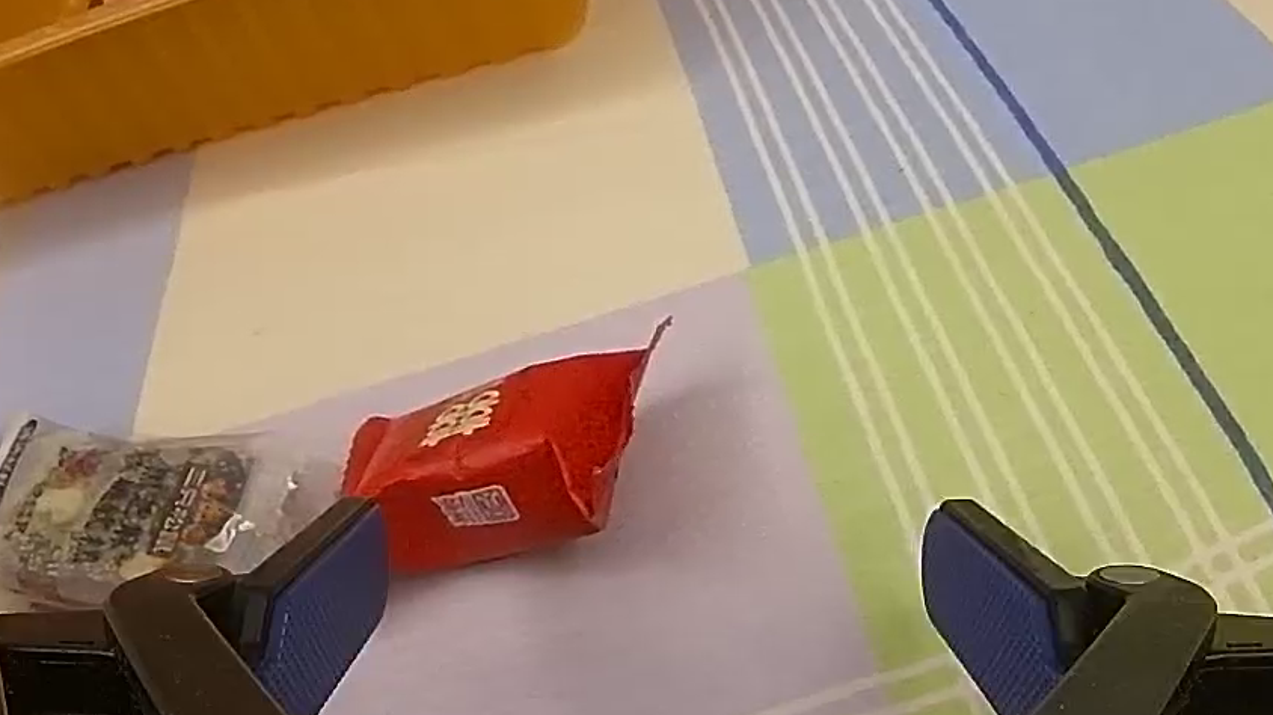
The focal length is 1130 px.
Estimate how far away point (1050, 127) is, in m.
0.25
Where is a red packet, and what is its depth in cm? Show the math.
Location: (504, 468)
Edge pixels: (496, 382), (547, 545)
Apparent size = sqrt((547 - 496)**2 + (545 - 382)**2) = 171 px
True size ~ 2.9 cm
Depth = focal length * true size / apparent size = 1130 * 2.9 / 171 = 19.2 cm
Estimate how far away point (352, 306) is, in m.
0.26
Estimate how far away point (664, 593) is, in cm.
18.5
